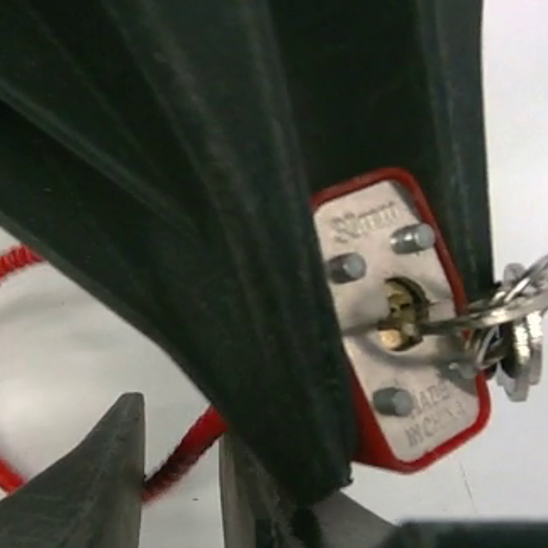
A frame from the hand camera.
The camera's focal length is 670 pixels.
To center on the lock at pixel (408, 343), the arm must translate right.
To line up with the key at pixel (484, 326), the gripper must shift right.
